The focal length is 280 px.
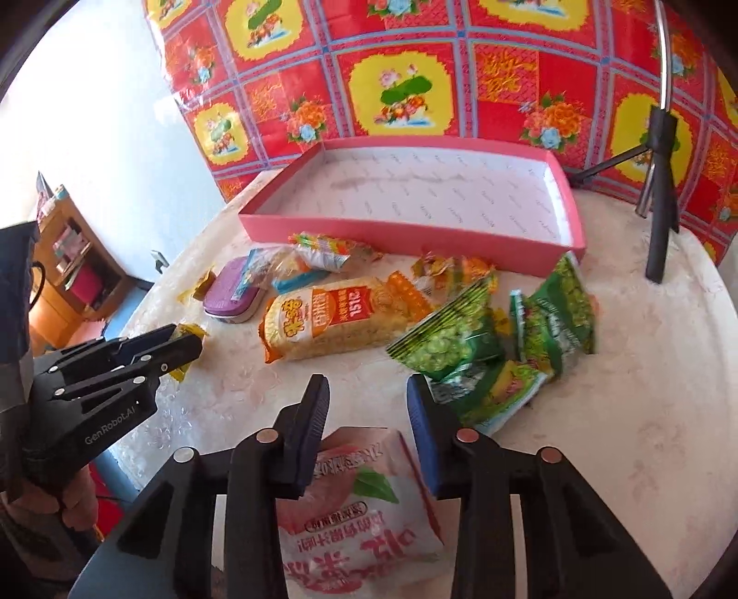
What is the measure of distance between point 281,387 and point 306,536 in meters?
0.091

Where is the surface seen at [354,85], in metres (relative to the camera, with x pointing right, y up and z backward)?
(-0.018, 0.252, -0.245)

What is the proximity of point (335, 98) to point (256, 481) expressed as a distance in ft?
1.173

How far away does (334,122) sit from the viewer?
0.961 ft

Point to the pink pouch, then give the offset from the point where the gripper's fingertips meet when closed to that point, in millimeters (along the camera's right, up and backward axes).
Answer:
(355, 507), offset (-6, -33, 48)

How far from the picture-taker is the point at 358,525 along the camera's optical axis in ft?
0.250

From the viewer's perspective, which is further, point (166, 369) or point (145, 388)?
point (166, 369)

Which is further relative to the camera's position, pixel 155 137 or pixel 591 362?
pixel 155 137

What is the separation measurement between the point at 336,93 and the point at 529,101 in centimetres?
21.4

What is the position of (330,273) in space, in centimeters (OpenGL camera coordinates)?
(-2.8, 2.6, -20.0)

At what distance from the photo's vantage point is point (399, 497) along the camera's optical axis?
83 mm

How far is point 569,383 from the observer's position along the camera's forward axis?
122 mm

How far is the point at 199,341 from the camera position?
168 millimetres

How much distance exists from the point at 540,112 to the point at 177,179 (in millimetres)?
658

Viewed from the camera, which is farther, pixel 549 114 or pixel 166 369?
pixel 549 114

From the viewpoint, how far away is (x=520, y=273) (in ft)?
0.568

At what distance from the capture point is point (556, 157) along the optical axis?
22.6cm

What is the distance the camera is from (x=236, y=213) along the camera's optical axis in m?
0.300
